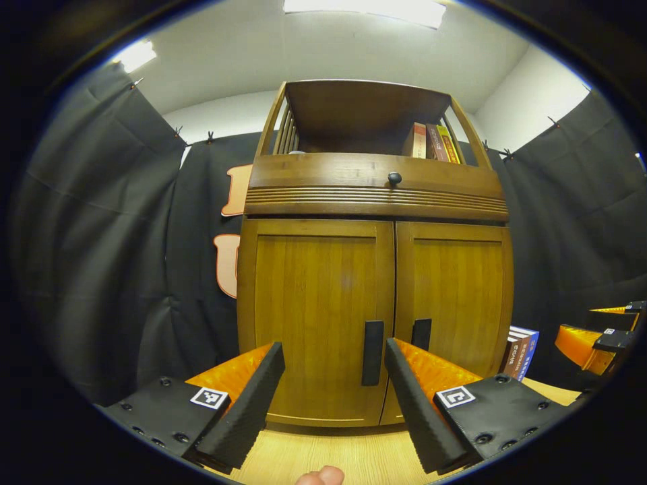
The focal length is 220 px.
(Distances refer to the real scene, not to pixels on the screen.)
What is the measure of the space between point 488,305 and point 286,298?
0.43m

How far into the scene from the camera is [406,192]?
406 millimetres

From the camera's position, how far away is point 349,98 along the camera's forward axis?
0.64m

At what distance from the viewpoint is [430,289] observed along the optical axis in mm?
367

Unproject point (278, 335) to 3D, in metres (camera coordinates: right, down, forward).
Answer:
(-0.087, 0.197, 0.365)

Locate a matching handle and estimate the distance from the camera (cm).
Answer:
[420, 334], 32.6 cm

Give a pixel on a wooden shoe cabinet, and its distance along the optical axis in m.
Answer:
(374,269), 0.383 m

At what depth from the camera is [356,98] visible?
0.63 m

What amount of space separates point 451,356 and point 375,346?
18.6 cm

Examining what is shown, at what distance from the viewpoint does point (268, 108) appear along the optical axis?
126.4 centimetres

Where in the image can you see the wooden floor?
[340,458]

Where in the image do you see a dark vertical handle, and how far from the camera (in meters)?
[373, 353], 0.320 meters

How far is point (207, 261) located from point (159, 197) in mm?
461

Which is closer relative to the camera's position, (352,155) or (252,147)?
(352,155)

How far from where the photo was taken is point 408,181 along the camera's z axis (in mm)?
413

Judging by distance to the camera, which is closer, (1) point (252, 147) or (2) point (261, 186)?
(2) point (261, 186)

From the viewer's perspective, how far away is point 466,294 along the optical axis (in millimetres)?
358

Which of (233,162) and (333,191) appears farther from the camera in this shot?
(233,162)

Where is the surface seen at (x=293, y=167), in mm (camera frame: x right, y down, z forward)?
(-66, -185, 440)

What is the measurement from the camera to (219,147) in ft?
3.52

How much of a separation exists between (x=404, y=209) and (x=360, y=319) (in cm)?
25.4

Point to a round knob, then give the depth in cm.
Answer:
(394,178), 39.3 cm
